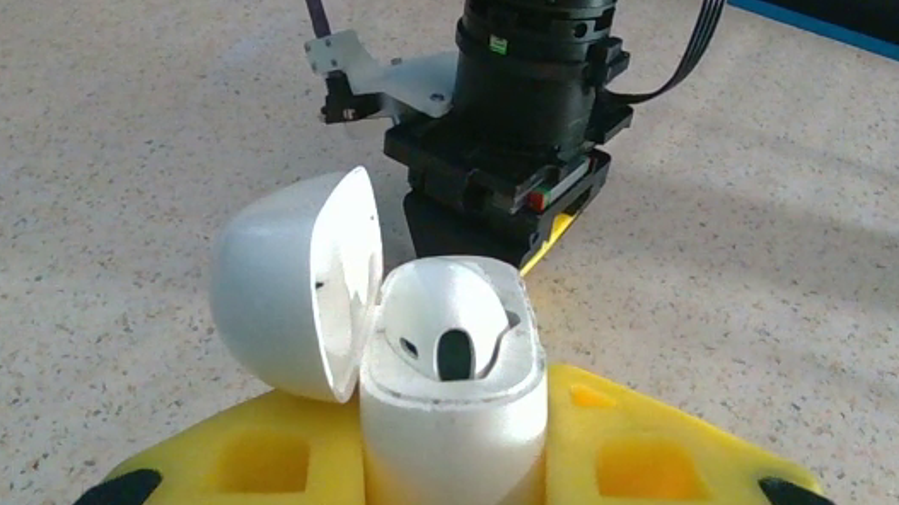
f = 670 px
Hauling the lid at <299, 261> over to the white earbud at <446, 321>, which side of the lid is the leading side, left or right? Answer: right
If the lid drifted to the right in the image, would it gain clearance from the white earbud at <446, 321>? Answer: no
